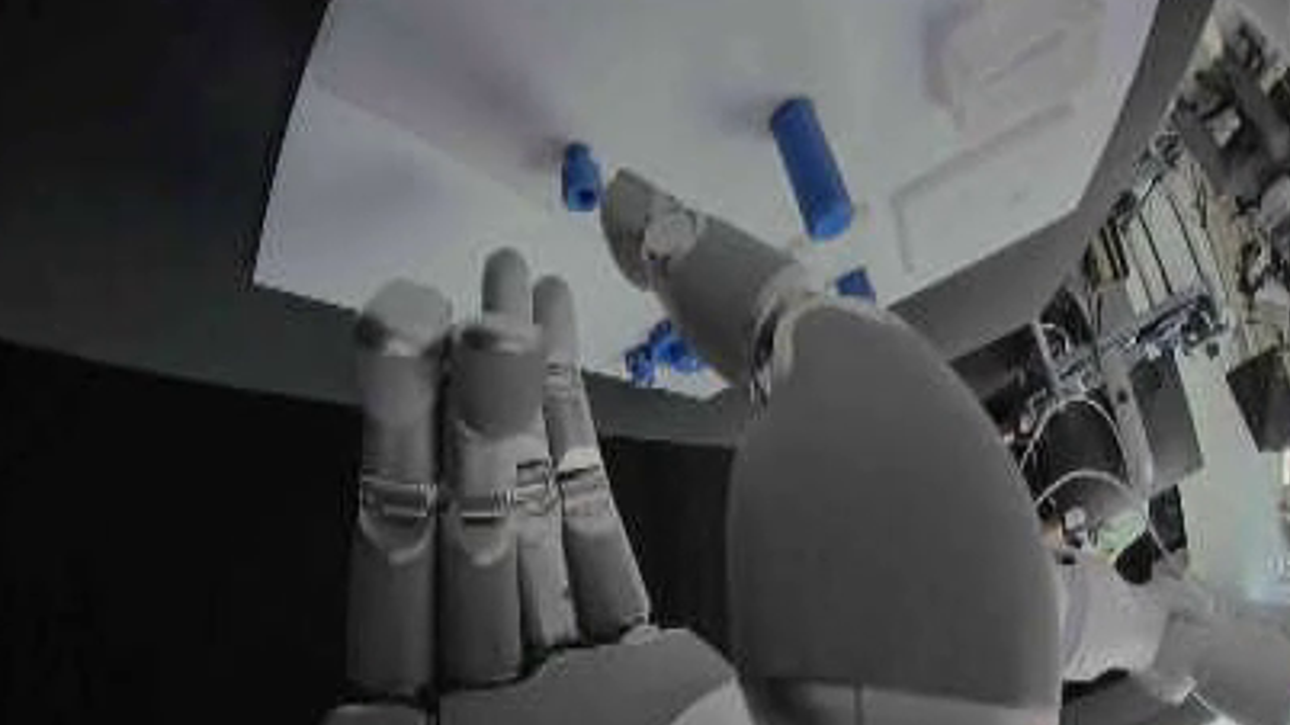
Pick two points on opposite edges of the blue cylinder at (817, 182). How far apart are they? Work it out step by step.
Real span ≈ 4.1 cm
Opposite edges: (789, 100), (836, 237)
Span in the image = √((836 − 789)² + (237 − 100)²) = 145 px
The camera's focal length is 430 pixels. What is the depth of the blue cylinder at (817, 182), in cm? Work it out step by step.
Distance from the camera = focal length × real span / span in the image = 430 × 4.1 / 145 = 12.2 cm
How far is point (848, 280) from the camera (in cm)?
25.7
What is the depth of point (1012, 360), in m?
1.126
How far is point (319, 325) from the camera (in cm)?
19.1
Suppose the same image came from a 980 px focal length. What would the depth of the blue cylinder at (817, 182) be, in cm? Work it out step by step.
Distance from the camera = focal length × real span / span in the image = 980 × 4.1 / 145 = 27.7 cm
